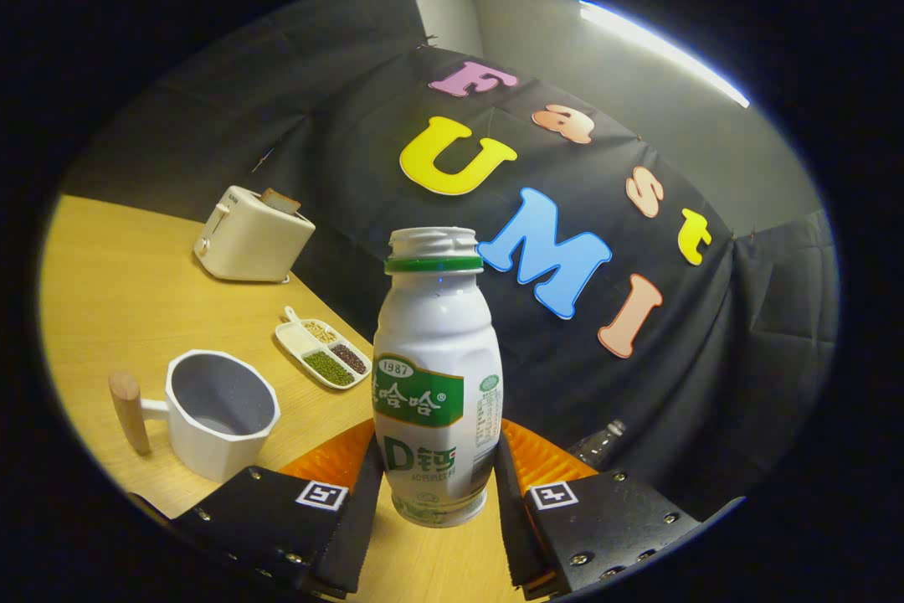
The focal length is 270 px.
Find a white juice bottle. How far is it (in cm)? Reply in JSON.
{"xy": [438, 369], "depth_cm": 9.2}
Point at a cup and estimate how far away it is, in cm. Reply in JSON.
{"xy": [240, 394], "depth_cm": 14.6}
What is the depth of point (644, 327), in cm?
75.9
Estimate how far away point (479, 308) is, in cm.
10.2
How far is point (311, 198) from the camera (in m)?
0.835
